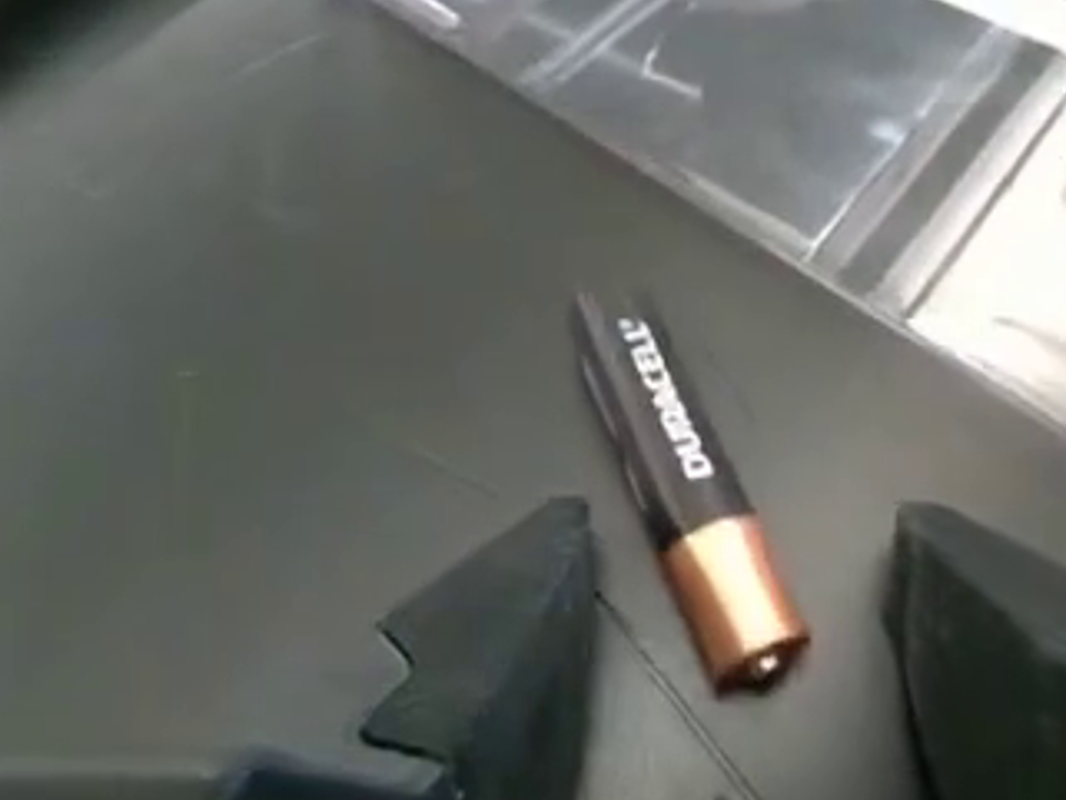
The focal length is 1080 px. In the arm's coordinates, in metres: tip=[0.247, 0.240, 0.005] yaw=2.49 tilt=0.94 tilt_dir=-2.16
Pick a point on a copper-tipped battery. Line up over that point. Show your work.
Copper-tipped battery: at (689, 499)
Where the gripper would land: (746, 556)
Gap right in the image ≈ -0.005 m
Gap up in the image ≈ 0.004 m
Image right, in the arm's axes = (cos(yaw), sin(yaw)) = (cos(2.49), sin(2.49)) = (-0.795, 0.606)
Image up, in the arm's axes = (-sin(yaw), cos(yaw)) = (-0.606, -0.795)
Move = gap right · image right + gap up · image up = -0.005 · (-0.795, 0.606) + 0.004 · (-0.606, -0.795) = (0.002, -0.006) m
Goal = tip + move = (0.247, 0.240) + (0.002, -0.006) = (0.249, 0.234) m
Length of the move = √(0.002² + (-0.006)²) = 0.006 m
Lined up already (within 0.02 m)? 0.006 < 0.02, so yes
